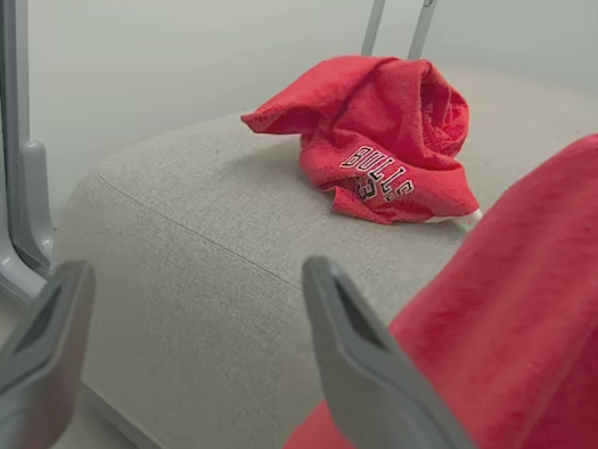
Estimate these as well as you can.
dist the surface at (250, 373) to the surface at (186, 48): 71.0 centimetres
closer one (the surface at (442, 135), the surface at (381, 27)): the surface at (442, 135)
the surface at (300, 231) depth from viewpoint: 43.9 centimetres
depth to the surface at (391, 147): 46.8 centimetres
